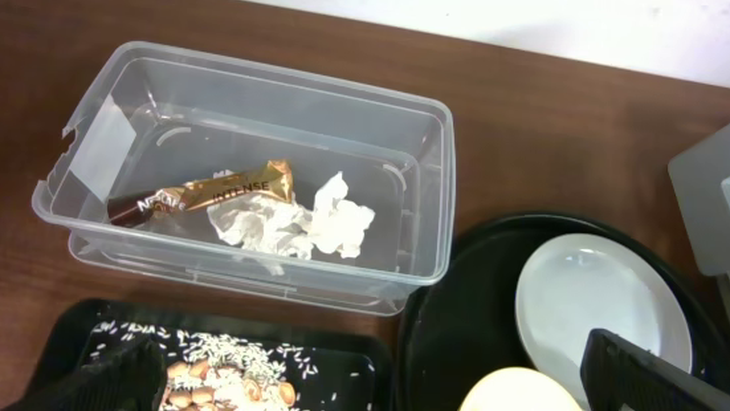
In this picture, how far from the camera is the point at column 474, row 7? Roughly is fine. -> 23 inches
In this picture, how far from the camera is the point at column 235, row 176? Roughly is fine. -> 16 inches
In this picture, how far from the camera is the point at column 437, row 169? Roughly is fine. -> 16 inches
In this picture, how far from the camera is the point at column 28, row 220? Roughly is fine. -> 16 inches
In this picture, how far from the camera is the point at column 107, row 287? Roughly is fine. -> 16 inches
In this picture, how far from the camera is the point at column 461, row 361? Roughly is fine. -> 16 inches
